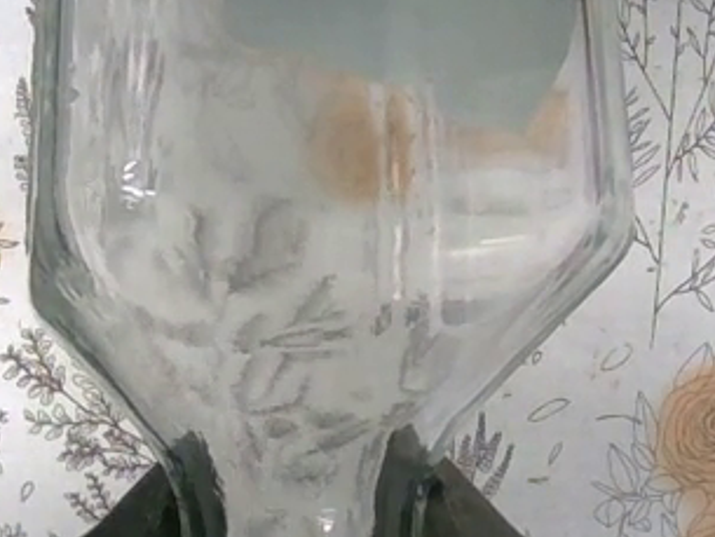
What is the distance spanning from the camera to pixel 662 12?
28.2 cm

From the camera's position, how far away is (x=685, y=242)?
29.5cm

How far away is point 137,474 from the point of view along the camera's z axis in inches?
10.48

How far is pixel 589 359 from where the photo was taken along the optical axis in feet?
0.963

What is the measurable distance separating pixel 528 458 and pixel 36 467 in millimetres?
138

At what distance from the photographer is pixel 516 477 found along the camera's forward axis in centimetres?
29.4

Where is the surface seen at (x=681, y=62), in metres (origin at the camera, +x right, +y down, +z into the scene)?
(0.088, -0.056, 0.286)

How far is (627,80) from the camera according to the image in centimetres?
28.3

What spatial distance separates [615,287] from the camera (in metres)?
0.292

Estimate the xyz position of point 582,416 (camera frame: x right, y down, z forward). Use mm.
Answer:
(65, 43, 296)

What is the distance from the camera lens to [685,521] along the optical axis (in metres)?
0.311

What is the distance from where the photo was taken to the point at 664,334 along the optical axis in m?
0.298

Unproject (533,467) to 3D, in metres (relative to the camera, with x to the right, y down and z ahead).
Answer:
(0.051, 0.058, 0.295)
